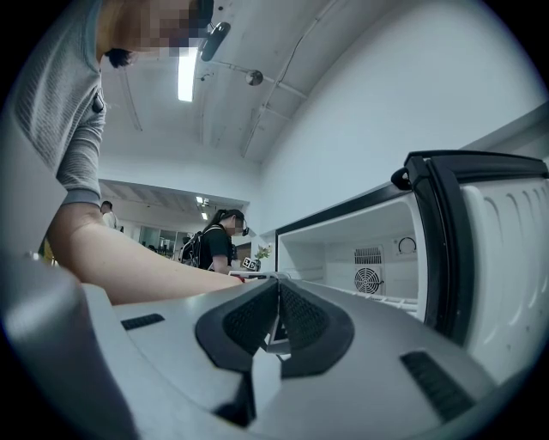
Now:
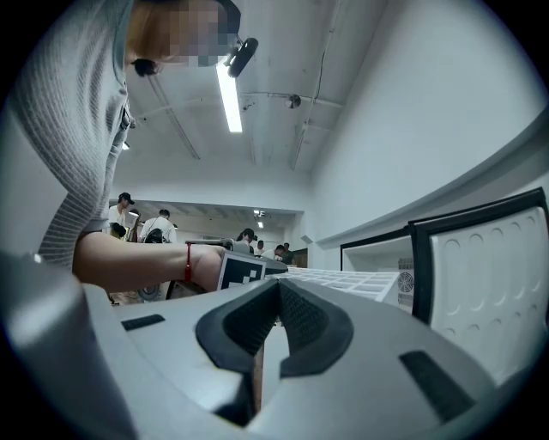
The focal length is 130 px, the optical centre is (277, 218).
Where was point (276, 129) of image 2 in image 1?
[231, 108]
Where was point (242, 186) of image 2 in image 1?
[183, 166]
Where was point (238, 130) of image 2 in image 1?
[188, 99]
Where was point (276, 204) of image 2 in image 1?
[223, 192]
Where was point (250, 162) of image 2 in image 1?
[197, 142]
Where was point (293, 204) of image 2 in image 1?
[240, 194]
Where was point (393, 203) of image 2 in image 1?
[343, 192]
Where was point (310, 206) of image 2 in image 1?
[256, 197]
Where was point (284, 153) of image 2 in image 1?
[236, 137]
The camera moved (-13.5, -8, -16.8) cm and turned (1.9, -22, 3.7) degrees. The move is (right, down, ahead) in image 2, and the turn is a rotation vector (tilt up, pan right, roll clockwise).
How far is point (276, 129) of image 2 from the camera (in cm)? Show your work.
Match in image 1: (231, 108)
Lens distortion: too large to triangulate
Depth ≈ 198.5 cm
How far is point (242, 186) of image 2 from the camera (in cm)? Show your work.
Match in image 1: (183, 166)
Lens distortion: too large to triangulate
Depth ≈ 264.3 cm
